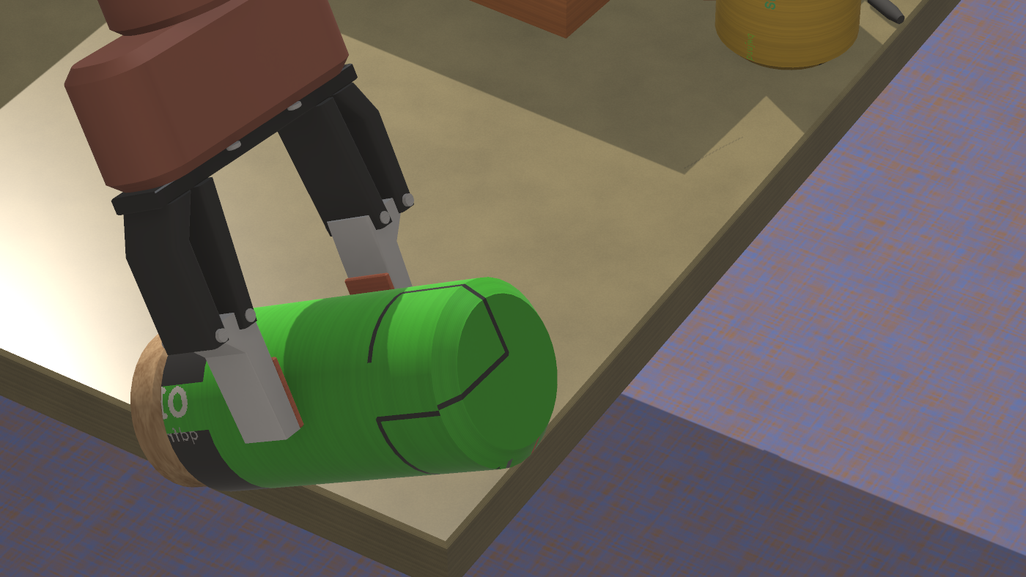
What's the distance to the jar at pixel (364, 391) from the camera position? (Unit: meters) 1.03 metres
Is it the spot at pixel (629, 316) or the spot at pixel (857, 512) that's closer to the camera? the spot at pixel (629, 316)
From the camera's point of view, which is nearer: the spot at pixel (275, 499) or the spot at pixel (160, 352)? the spot at pixel (160, 352)
